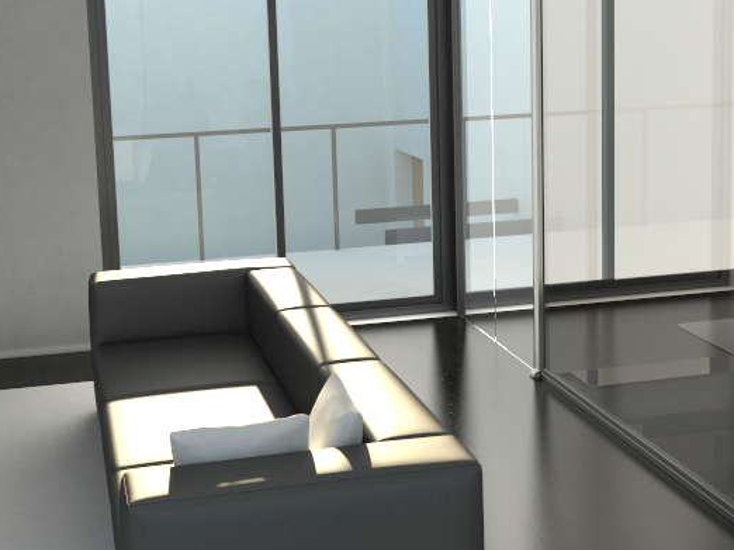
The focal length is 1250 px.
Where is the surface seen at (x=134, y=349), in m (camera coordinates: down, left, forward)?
(0.32, 0.99, 5.34)

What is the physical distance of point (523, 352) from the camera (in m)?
6.32

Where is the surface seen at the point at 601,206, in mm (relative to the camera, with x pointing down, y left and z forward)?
(-290, -980, 5237)

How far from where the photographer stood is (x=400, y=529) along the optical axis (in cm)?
321

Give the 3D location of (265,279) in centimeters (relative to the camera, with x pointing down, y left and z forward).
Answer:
(2, 44, 534)

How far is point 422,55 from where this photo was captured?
7.04 meters

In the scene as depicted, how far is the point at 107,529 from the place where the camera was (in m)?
4.49

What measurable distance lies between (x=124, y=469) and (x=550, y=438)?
1.98 meters

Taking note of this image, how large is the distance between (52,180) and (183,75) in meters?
0.90

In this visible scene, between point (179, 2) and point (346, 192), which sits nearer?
point (179, 2)

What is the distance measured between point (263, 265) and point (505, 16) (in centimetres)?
177

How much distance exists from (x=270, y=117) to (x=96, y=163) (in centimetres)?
99

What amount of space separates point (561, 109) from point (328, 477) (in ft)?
9.32

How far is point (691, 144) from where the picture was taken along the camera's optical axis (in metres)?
4.45

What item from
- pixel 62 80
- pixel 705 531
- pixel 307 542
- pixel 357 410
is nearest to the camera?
pixel 307 542

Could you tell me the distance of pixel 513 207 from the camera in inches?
247

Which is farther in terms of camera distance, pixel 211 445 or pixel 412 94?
pixel 412 94

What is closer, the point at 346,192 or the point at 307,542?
the point at 307,542

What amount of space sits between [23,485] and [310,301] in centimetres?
132

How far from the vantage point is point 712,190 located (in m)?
4.34

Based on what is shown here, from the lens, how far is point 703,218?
4.42 metres

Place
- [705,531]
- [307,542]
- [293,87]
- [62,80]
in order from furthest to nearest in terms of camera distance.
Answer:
[293,87]
[62,80]
[705,531]
[307,542]

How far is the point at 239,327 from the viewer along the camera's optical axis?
561 centimetres
